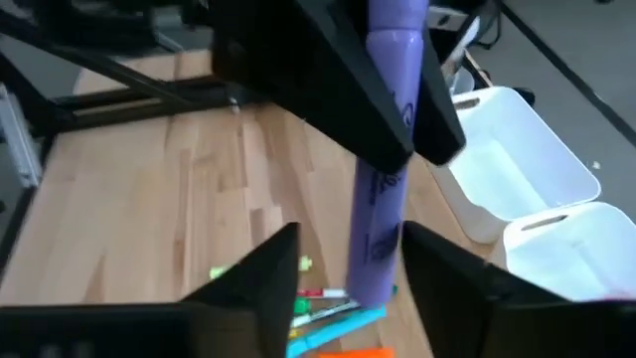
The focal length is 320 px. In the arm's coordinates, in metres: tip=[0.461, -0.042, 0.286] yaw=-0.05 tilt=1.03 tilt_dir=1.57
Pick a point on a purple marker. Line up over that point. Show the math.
Purple marker: at (383, 189)
Going straight down, the gripper lands at: (354, 234)
Offset right in the image ~ 0.010 m
Offset up in the image ~ 0.006 m
Image right, in the arm's axes = (cos(yaw), sin(yaw)) = (cos(-0.05), sin(-0.05)) = (0.999, -0.050)
Image up, in the arm's axes = (-sin(yaw), cos(yaw)) = (0.050, 0.999)
Move = offset right * image right + offset up * image up = 0.010 * (0.999, -0.050) + 0.006 * (0.050, 0.999) = (0.010, 0.005) m
New position = tip + move = (0.461, -0.042) + (0.010, 0.005) = (0.471, -0.037) m
Distance to move = sqrt(0.010**2 + 0.005**2) = 0.011 m
Already lined up (within 0.02 m)? 0.011 < 0.02, so yes
